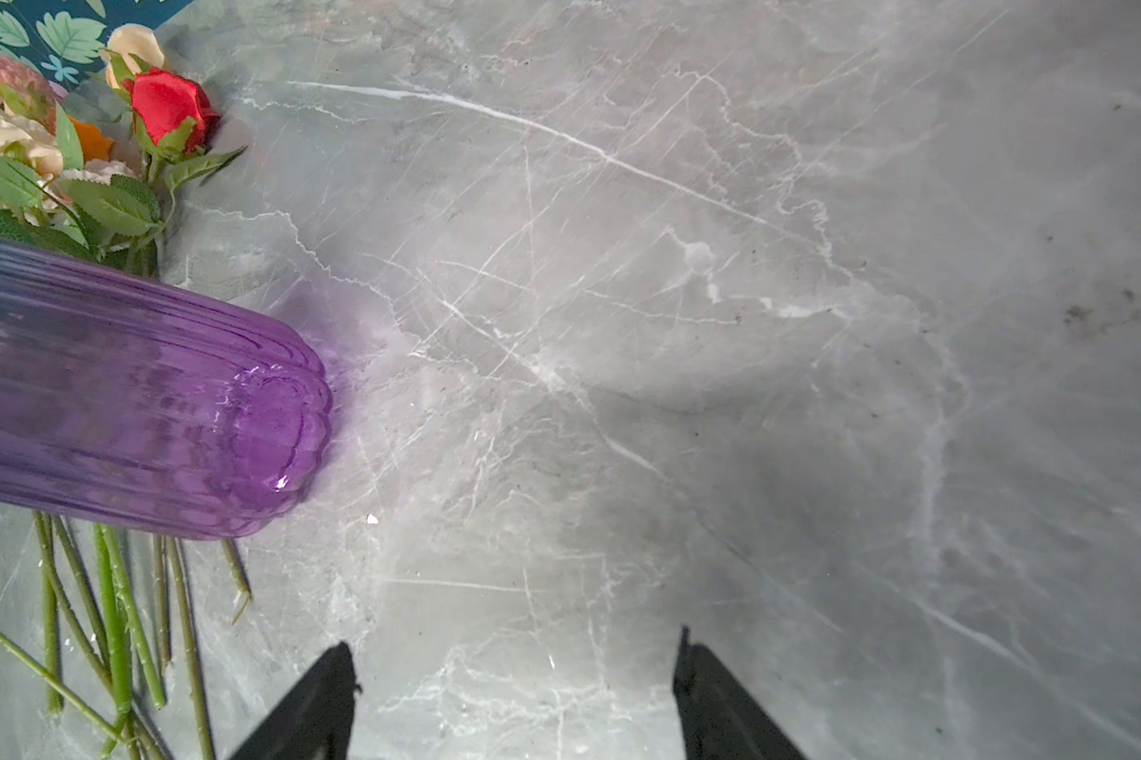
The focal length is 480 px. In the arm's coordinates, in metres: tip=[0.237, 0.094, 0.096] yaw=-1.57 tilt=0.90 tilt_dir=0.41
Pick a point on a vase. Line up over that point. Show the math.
Vase: at (3, 371)
Spot straight below the gripper: (619, 626)
Error right in the image ≈ -0.150 m
Error up in the image ≈ 0.072 m
Image right, in the arm's axes = (cos(yaw), sin(yaw)) = (cos(-1.57), sin(-1.57)) = (0.001, -1.000)
Image up, in the arm's axes = (-sin(yaw), cos(yaw)) = (1.000, 0.001)
Move = error right × image right + error up × image up = -0.150 × (0.001, -1.000) + 0.072 × (1.000, 0.001) = (0.072, 0.150) m
New position = tip + move = (0.237, 0.094) + (0.072, 0.150) = (0.309, 0.244) m
Distance to move = √(0.072² + 0.150²) = 0.166 m
Lined up before moving (within 0.02 m)? 0.166 ≥ 0.02, so no
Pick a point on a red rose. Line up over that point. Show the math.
Red rose: at (166, 97)
Spot straight below the gripper: (619, 626)
Error right in the image ≈ -0.291 m
Error up in the image ≈ 0.324 m
Image right, in the arm's axes = (cos(yaw), sin(yaw)) = (cos(-1.57), sin(-1.57)) = (0.001, -1.000)
Image up, in the arm's axes = (-sin(yaw), cos(yaw)) = (1.000, 0.001)
Move = error right × image right + error up × image up = -0.291 × (0.001, -1.000) + 0.324 × (1.000, 0.001) = (0.324, 0.291) m
New position = tip + move = (0.237, 0.094) + (0.324, 0.291) = (0.561, 0.385) m
Distance to move = √(0.324² + 0.291²) = 0.435 m
Lined up before moving (within 0.02 m)? 0.435 ≥ 0.02, so no
